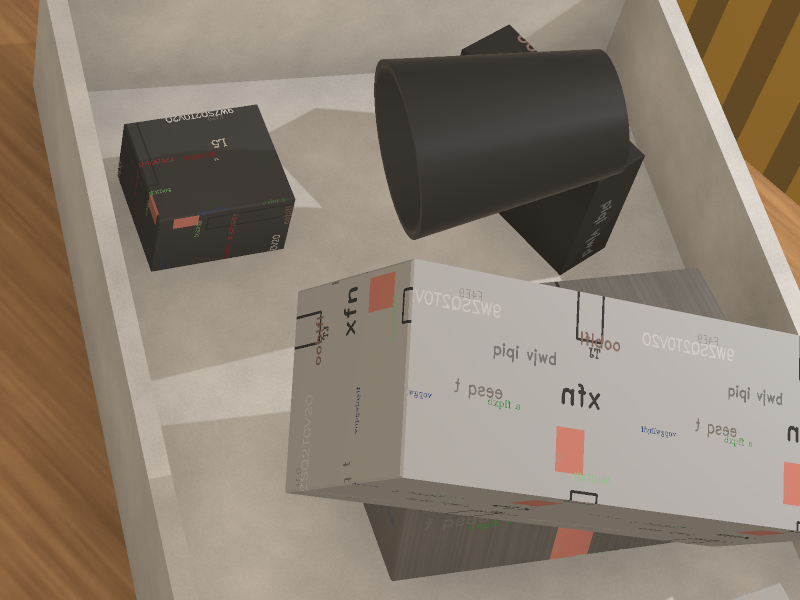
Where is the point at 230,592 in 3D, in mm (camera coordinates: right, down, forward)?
(-70, 120, 886)

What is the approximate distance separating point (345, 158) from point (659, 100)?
0.509ft

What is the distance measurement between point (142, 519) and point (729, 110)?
0.61m

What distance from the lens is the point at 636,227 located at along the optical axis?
104.4 centimetres

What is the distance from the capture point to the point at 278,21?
1.02m

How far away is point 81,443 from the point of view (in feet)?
3.01

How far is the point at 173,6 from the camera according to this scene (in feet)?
3.26

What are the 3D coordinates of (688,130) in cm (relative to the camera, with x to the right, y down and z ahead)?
(13.6, -8.0, 101.6)

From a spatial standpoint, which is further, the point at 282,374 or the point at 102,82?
the point at 102,82

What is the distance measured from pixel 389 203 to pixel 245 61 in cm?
9.9

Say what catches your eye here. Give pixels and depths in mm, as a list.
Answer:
- box [544, 408]: 755 mm

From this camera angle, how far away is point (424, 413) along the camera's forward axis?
2.385 ft

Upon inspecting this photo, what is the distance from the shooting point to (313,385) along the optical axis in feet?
2.55

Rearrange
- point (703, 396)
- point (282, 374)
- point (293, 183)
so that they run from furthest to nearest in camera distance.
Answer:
1. point (293, 183)
2. point (282, 374)
3. point (703, 396)

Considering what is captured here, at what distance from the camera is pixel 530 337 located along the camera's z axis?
75.6 centimetres

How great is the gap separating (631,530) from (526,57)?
215 mm

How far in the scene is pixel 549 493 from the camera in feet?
2.46

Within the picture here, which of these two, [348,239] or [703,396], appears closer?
[703,396]
